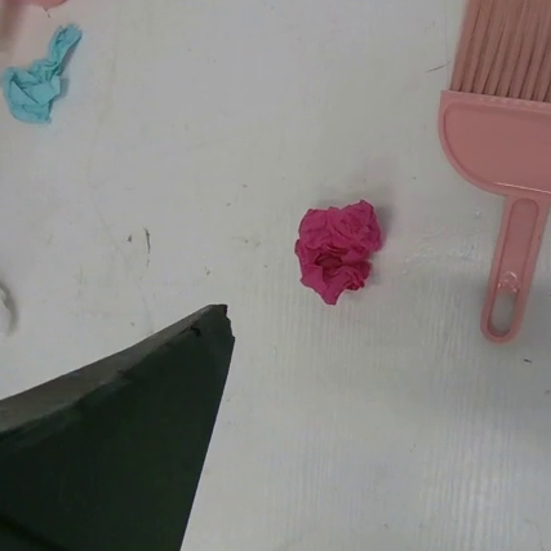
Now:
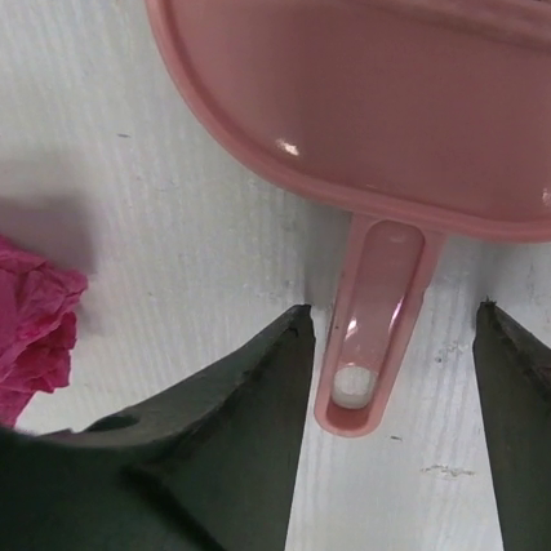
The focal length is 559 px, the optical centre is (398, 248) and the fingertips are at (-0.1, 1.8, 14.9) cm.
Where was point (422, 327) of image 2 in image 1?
[542, 263]
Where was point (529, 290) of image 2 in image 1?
out of view
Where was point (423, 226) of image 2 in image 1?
[537, 199]
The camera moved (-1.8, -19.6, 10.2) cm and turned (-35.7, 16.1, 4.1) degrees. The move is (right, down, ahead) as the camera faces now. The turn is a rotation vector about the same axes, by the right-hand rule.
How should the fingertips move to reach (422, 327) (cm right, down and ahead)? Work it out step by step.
Same point in image 1: (542, 263)
Lens distortion: small
With the camera's turn undone = (542, 263) rotated by (35.7, -16.1, -4.1) degrees = (376, -134)
Parallax in y = -134 - 327 = -461 px
Pixels from centre = -134 - 248 = -382 px
Depth = (focal length × move down - pixels from centre × move ahead) / parallax = (559 × (-19.6) - (-382) × 10.2) / (-461) = (-10956.4 - (-3896.4)) / (-461) = -7060 / (-461) = 15.3 cm
Right of the camera = (x - centre x) × depth / focal length = (422 - 398) × 15.3 / 559 = 0.7 cm
Down from the camera = (y - centre y) × depth / focal length = (327 - 248) × 15.3 / 559 = 2.2 cm
From the fingertips = (right, down, depth) - fingertips = (0.7, 2.2, 15.3) - (-0.1, 1.8, 14.9) = (0.8, 0.4, 0.4) cm
If I closed now, would that point be between the fingertips? yes
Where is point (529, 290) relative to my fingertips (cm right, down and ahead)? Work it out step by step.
Same point in image 1: out of view, so can't triangulate
Depth ≈ 14.9 cm
Right of the camera = (x - centre x) × depth / focal length = (529 - 398) × 14.9 / 559 = 3.5 cm
Down from the camera = (y - centre y) × depth / focal length = (290 - 248) × 14.9 / 559 = 1.1 cm
From the fingertips = (right, down, depth) - fingertips = (3.5, 1.1, 14.9) - (-0.1, 1.8, 14.9) = (3.6, -0.7, 0.0) cm
If I closed now, would that point be between the fingertips? maybe
